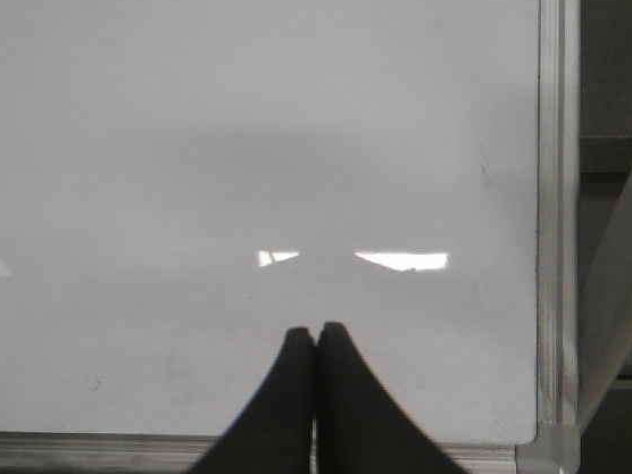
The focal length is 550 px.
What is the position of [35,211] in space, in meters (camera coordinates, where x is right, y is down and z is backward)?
(-0.142, -0.013, -0.286)

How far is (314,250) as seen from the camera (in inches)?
11.17

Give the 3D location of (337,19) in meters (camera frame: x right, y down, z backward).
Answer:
(0.011, -0.110, -0.280)

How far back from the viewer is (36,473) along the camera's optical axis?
289mm

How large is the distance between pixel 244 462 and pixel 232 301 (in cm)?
21.9

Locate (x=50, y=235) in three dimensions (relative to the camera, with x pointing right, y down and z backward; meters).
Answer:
(-0.135, -0.001, -0.286)

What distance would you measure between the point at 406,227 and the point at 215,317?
0.352 feet

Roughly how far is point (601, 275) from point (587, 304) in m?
0.020

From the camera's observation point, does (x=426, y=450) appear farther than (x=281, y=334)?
No

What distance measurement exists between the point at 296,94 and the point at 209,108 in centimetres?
4.5

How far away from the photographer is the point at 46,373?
0.288 meters

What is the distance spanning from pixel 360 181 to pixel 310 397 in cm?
20.3

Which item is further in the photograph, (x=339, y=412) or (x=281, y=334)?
(x=281, y=334)

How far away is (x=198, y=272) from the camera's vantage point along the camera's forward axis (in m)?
0.285

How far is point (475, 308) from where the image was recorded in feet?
0.925

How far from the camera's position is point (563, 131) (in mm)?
277

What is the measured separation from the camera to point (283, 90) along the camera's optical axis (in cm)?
28.2

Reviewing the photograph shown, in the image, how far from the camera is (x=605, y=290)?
260 millimetres

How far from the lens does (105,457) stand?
28.7cm

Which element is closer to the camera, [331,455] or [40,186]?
[331,455]

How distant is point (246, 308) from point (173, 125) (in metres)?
0.100
